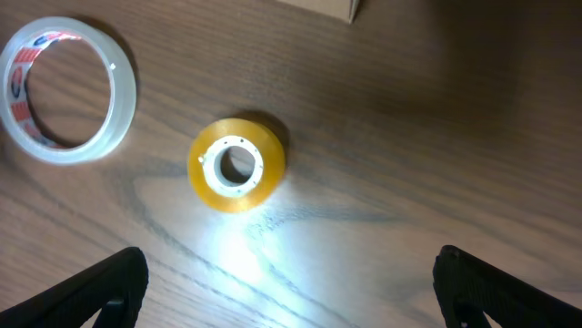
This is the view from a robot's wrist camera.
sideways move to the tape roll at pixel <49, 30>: left 6.0 in
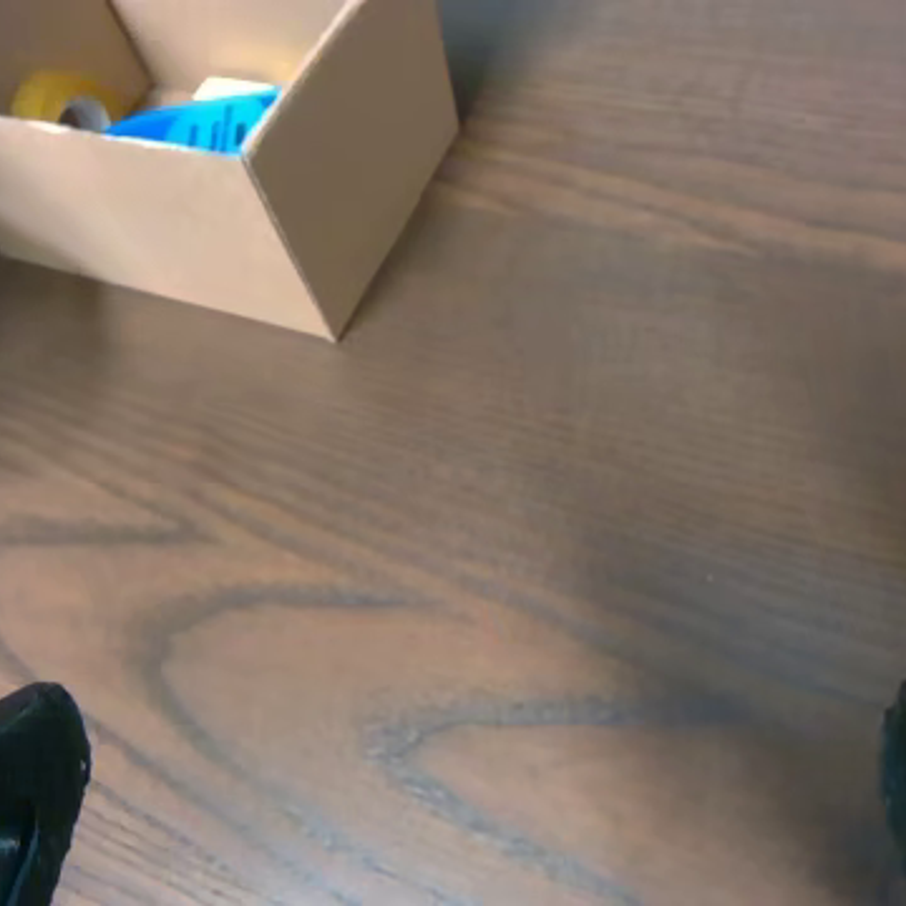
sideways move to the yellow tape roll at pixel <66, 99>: left 7.7 in
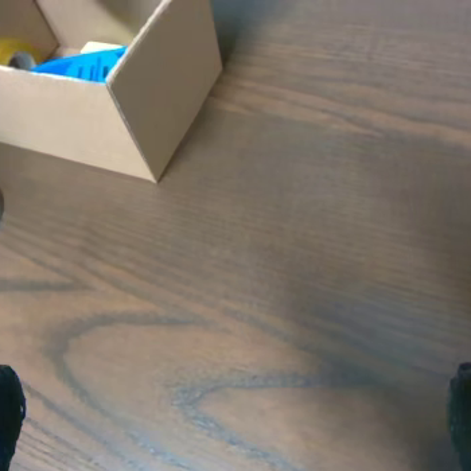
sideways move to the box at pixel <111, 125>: left 3.2 in
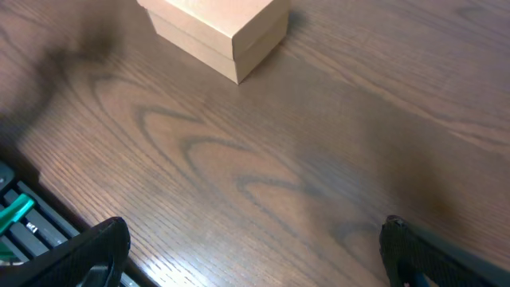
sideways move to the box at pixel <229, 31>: left 1.2 in
